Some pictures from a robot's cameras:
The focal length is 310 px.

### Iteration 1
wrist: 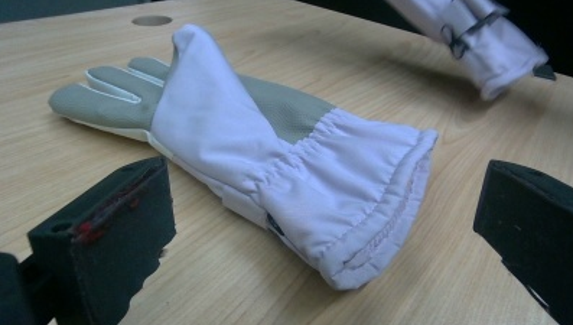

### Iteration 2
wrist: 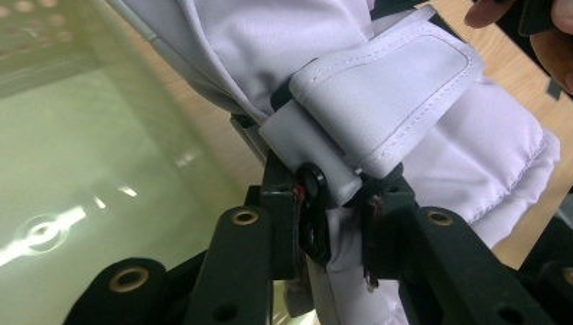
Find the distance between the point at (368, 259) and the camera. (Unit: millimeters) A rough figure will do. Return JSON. {"answer_mm": 80}
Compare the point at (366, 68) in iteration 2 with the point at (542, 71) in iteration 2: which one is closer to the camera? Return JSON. {"answer": "point at (366, 68) in iteration 2"}
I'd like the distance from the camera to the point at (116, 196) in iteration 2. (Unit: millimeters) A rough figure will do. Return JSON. {"answer_mm": 237}
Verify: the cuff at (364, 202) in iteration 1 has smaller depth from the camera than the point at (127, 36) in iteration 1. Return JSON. {"answer": true}
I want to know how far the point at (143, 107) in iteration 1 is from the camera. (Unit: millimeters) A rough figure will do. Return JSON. {"answer_mm": 199}
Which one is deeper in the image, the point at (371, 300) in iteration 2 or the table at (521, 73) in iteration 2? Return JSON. {"answer": "table at (521, 73) in iteration 2"}
